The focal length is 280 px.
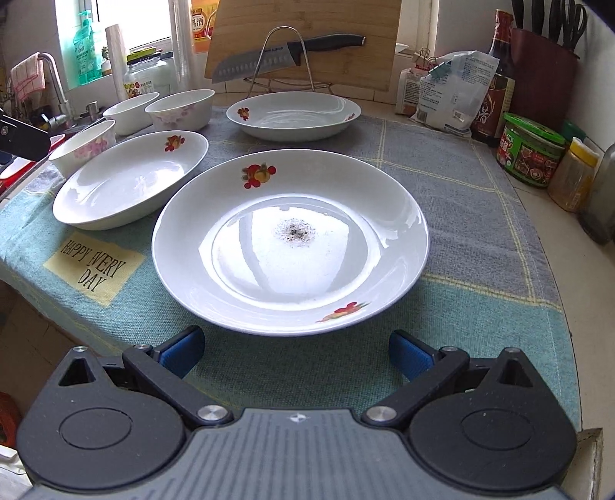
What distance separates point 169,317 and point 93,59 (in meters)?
0.975

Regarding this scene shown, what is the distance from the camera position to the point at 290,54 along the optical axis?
0.388 m

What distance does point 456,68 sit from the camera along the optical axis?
1.032ft

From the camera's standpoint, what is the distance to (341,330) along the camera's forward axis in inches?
6.28

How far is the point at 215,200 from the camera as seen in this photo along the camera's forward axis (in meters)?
0.223

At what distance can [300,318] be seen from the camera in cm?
15.3

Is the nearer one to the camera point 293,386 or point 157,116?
point 293,386

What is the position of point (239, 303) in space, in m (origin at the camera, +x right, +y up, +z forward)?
(-0.034, -0.024, 0.165)

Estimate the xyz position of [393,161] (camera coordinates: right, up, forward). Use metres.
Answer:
(0.109, 0.116, 0.300)

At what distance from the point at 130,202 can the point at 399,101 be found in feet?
1.458

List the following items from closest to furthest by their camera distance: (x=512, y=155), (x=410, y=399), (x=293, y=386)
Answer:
(x=410, y=399)
(x=293, y=386)
(x=512, y=155)

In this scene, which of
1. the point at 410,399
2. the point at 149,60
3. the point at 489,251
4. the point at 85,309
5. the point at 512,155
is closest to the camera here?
the point at 410,399

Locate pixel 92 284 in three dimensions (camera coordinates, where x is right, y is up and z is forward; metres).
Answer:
(-0.160, -0.016, 0.182)

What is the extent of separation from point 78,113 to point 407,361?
1.158 metres

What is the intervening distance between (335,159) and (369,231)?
0.077 m

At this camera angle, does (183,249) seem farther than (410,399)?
Yes

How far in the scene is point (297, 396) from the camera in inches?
5.27

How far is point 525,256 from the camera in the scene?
195 mm

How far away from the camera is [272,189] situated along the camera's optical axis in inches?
9.50

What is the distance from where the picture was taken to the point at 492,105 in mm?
320

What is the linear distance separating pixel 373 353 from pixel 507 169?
349 mm

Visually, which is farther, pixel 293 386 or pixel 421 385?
pixel 293 386

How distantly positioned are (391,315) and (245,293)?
0.295ft
